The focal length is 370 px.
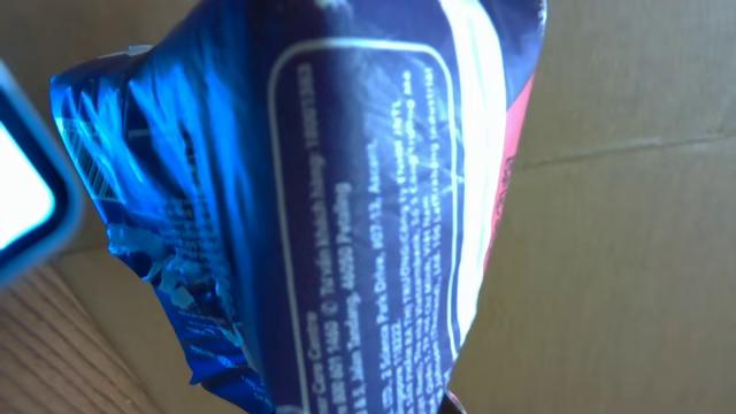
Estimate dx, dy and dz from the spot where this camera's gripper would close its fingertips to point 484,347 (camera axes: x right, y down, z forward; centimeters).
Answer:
(9.6, 7.9, 20.2)

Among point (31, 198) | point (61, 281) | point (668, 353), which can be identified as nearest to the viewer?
point (31, 198)

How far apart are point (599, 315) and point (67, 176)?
342 mm

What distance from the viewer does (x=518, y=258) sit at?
0.845ft

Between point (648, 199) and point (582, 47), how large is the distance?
0.114 meters

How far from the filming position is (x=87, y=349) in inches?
9.27

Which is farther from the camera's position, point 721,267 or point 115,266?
point 721,267

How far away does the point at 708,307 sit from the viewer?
28.6 cm

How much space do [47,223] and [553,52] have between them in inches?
9.49

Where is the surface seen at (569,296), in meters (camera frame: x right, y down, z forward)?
(0.153, 0.068, 0.275)

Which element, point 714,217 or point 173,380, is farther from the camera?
point 173,380

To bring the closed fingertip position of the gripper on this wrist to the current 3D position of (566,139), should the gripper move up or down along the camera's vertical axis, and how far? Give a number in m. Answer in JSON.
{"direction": "up", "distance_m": 0.074}

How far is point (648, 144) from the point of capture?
222 millimetres

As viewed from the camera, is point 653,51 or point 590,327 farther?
point 590,327

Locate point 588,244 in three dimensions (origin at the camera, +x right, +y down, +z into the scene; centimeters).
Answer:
(15.4, 2.7, 25.4)

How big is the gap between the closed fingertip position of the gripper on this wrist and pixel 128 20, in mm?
191

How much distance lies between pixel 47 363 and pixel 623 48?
36.2cm

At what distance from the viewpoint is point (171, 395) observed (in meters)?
0.291

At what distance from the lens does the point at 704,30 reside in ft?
0.635

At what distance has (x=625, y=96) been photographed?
0.208m

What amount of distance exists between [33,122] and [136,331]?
0.193 m

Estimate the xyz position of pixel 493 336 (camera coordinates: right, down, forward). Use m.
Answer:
(0.102, 0.103, 0.291)

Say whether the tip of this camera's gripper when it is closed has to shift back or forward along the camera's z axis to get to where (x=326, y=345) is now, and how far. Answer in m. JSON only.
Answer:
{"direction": "back", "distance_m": 0.040}

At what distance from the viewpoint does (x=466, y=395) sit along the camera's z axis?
1.061 ft

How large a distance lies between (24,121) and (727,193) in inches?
14.50

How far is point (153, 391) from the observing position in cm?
28.3

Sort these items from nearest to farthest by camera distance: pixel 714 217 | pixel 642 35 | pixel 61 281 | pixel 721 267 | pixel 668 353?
pixel 642 35, pixel 61 281, pixel 714 217, pixel 721 267, pixel 668 353
